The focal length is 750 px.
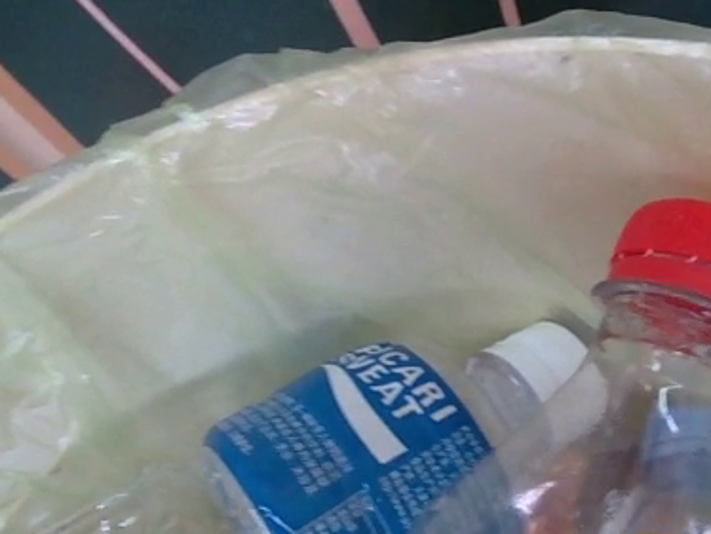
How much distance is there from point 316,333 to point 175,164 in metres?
0.07

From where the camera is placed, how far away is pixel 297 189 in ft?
0.47

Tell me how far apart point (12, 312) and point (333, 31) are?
18.3cm

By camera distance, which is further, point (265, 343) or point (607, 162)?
point (265, 343)

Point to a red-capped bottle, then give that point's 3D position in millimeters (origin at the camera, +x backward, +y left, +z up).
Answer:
(698,255), at (-116, -56, 2)

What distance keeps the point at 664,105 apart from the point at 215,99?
0.242 feet

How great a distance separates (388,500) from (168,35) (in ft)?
0.70

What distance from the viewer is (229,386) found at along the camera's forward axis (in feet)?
0.62

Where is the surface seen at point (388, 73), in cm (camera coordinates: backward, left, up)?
(-12.4, -0.6, 3.1)

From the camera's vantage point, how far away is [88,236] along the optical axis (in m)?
0.14

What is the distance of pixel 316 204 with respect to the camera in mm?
148

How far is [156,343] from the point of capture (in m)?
0.17

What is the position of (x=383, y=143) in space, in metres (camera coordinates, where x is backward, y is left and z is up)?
(-0.134, -0.005, 0.022)

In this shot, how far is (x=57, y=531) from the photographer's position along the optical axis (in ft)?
0.53

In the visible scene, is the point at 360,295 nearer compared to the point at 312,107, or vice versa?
the point at 312,107

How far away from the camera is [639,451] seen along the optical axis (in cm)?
11.3

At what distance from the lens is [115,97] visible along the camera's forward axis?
320 mm

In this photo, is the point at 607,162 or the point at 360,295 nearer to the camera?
the point at 607,162
